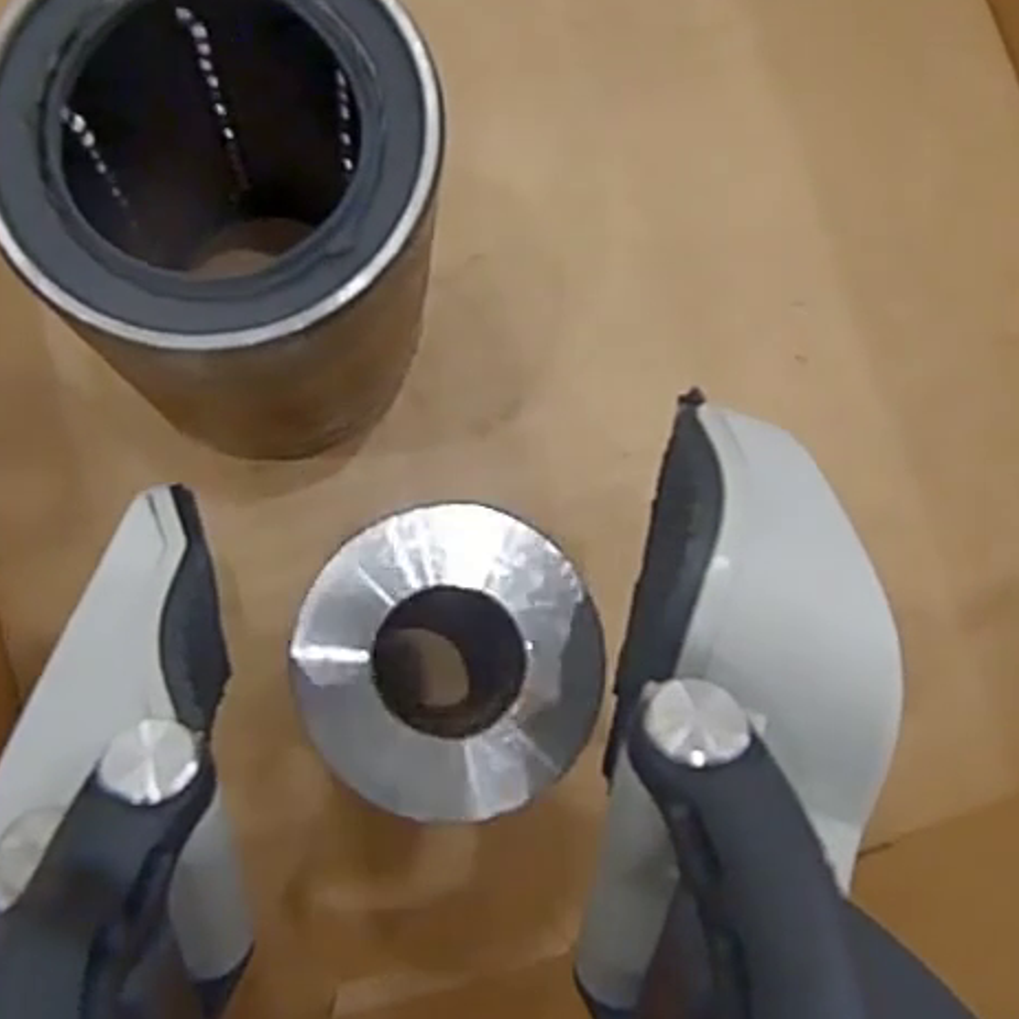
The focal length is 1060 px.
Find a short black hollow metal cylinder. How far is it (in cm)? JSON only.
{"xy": [201, 111], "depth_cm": 13.6}
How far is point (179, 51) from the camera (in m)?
0.123
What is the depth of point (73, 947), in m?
0.073
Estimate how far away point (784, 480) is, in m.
0.107
